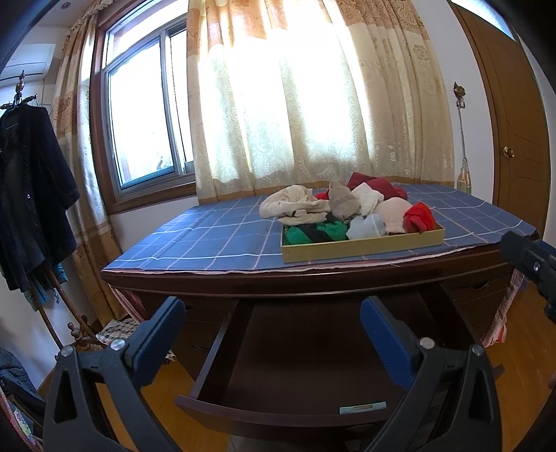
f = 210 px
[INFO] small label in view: Yes.
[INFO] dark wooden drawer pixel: (295, 365)
